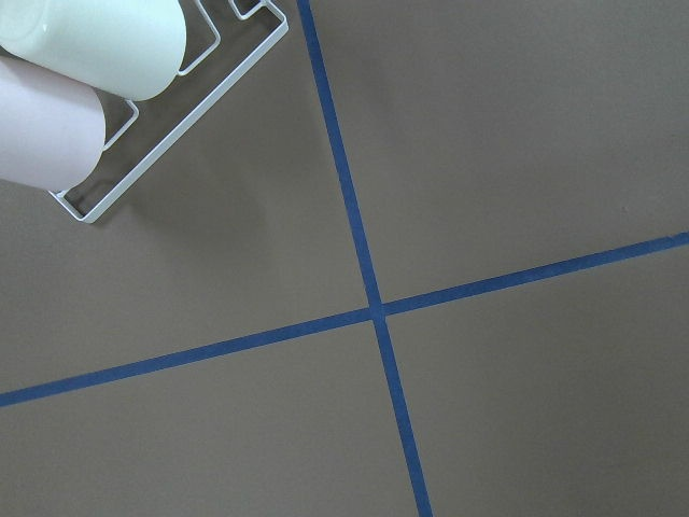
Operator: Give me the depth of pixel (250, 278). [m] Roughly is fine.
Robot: 0.38
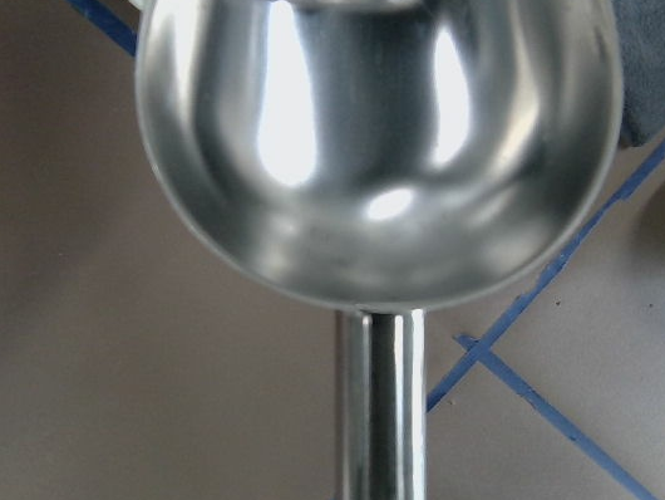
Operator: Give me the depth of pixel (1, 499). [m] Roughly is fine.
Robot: 0.32
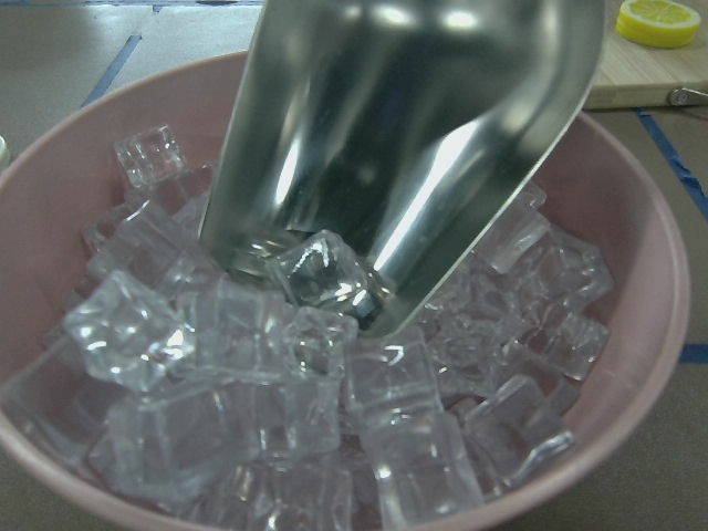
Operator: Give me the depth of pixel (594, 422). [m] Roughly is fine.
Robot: 0.12
